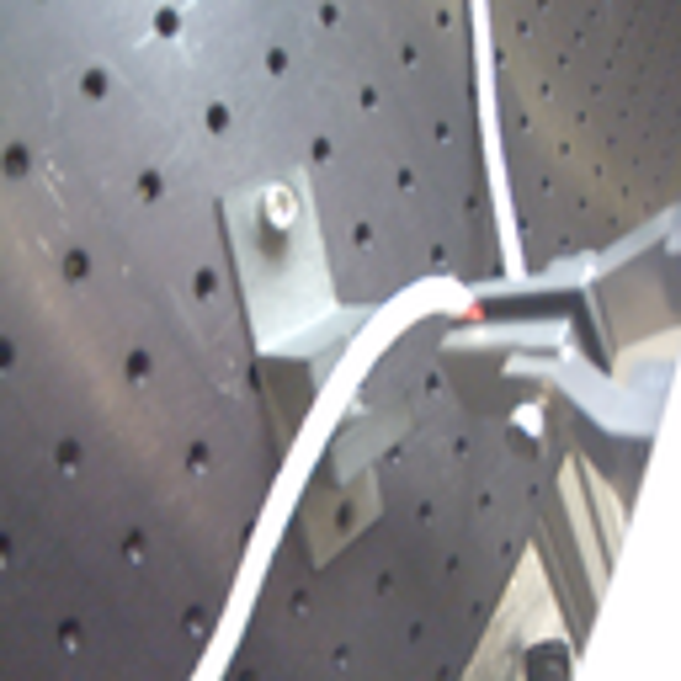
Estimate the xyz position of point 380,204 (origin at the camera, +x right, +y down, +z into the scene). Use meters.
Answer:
(0.011, -0.035, 0.182)

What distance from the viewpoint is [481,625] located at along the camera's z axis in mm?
219

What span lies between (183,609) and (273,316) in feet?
0.218

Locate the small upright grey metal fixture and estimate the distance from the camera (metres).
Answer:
[295, 295], 0.159 metres

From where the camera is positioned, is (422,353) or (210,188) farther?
(422,353)

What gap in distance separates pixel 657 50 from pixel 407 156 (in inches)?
10.56

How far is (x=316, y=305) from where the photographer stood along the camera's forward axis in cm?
16.3

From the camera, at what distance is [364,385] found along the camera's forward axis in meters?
0.179

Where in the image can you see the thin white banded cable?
[332, 396]

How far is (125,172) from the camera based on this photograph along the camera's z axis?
131mm

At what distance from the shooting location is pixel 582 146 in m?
0.262

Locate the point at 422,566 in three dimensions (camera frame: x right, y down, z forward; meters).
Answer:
(0.028, 0.061, 0.197)

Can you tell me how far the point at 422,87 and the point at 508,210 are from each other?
4.7 cm

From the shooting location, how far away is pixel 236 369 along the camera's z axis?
15.2 cm

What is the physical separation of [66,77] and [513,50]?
184mm

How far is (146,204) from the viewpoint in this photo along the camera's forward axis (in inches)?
5.32

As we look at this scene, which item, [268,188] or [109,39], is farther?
[268,188]

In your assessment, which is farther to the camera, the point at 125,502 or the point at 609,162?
the point at 609,162

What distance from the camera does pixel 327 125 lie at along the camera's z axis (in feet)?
0.552
